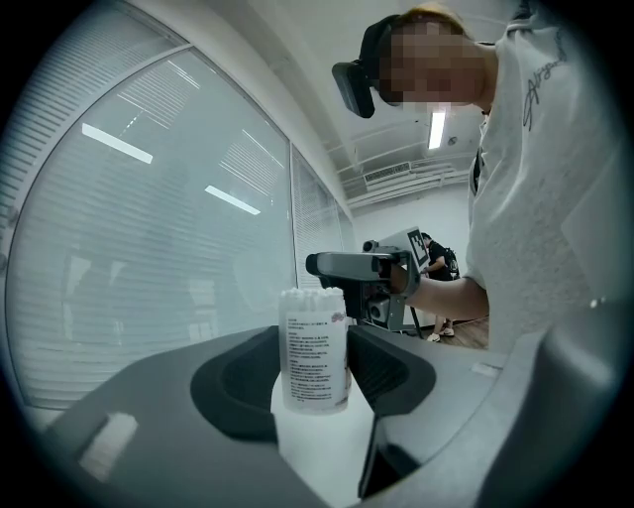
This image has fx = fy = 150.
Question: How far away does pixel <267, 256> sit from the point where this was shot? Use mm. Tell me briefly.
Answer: Its depth is about 691 millimeters.

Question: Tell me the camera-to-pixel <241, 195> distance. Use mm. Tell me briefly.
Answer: It's about 598 millimeters away.

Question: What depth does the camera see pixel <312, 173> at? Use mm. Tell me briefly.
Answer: I'd say 1483 millimeters.

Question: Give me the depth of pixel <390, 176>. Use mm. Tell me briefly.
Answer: Close to 2321 millimeters.

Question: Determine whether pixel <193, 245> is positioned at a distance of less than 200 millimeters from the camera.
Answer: no

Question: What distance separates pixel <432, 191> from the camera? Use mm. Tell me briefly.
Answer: Somewhere near 2619 millimeters.

